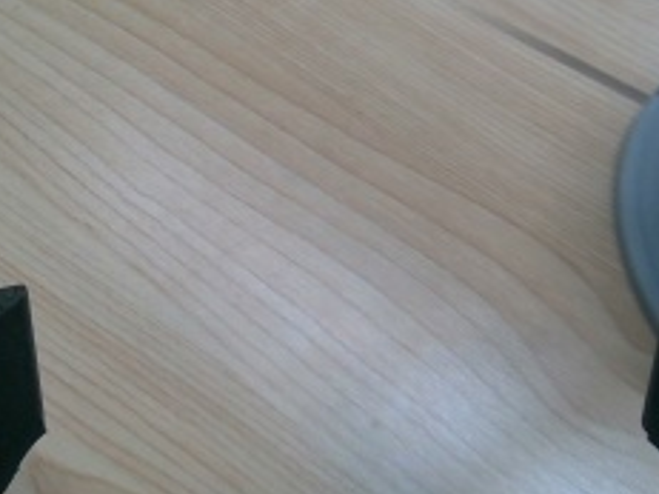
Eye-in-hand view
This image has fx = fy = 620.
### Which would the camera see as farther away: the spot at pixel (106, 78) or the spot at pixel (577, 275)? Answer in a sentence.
Of the spot at pixel (106, 78) and the spot at pixel (577, 275), the one farther from the camera is the spot at pixel (106, 78).

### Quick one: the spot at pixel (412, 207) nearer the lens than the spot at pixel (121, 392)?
No

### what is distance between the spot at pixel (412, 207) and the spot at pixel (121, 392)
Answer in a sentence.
As the crow flies, the spot at pixel (412, 207) to the spot at pixel (121, 392) is 3.8 inches.

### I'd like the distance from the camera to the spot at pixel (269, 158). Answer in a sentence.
The spot at pixel (269, 158) lies at roughly 7.7 inches from the camera.

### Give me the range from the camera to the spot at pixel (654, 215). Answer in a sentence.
Measured from the camera, the spot at pixel (654, 215) is 7.2 inches away.

